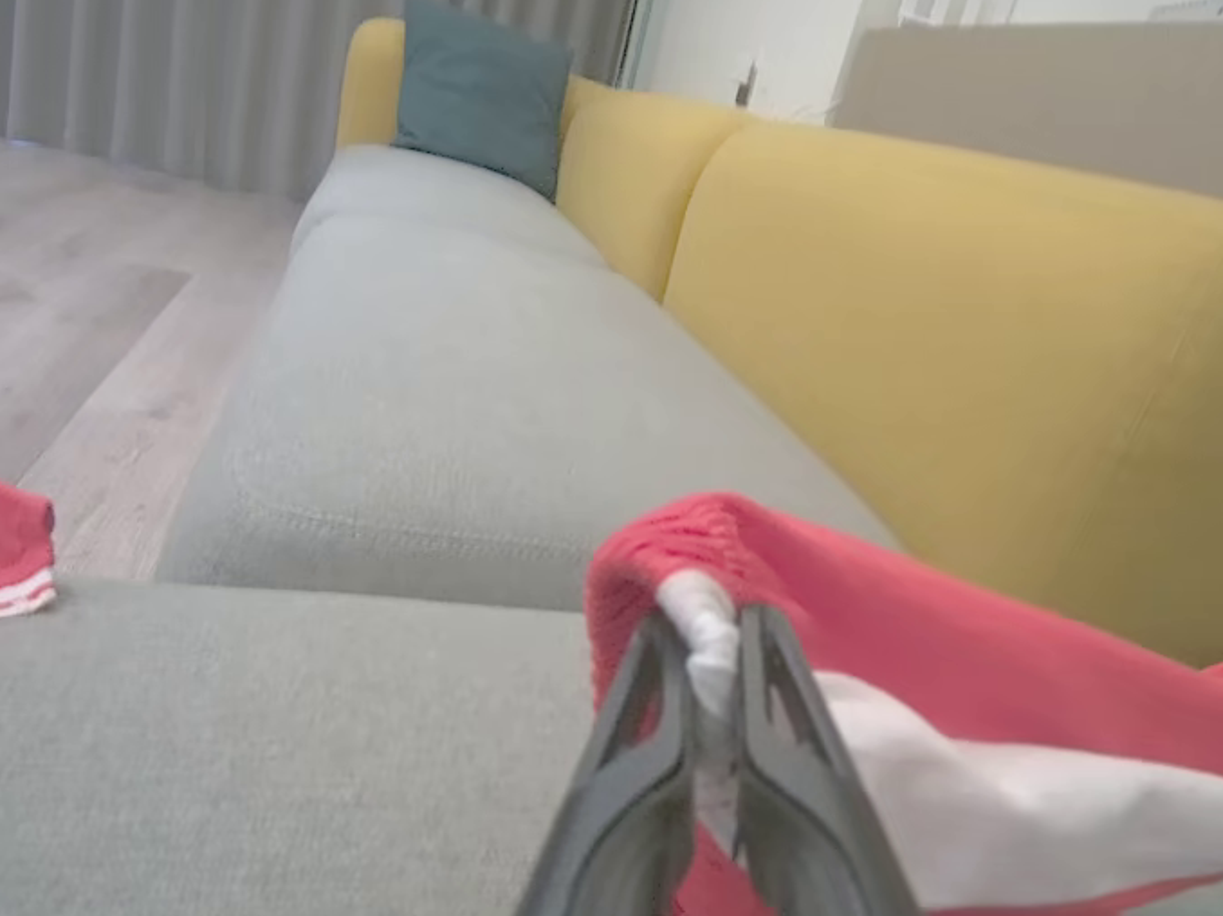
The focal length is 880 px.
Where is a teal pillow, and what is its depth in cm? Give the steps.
Pixel: (480, 96)
Edge pixels: (405, 69), (558, 122)
Size in the image = sqrt((558 - 405)^2 + (122 - 69)^2) = 162 px
Physical size: about 43.0 cm
Depth = focal length * physical size / size in the image = 880 * 43.0 / 162 = 233.6 cm
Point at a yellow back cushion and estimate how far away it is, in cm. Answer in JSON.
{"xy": [1081, 357], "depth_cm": 67.4}
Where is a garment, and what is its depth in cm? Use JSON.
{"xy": [1090, 776], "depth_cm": 12.3}
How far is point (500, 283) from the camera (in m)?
1.096
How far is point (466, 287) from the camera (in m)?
1.028
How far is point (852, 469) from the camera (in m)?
0.928
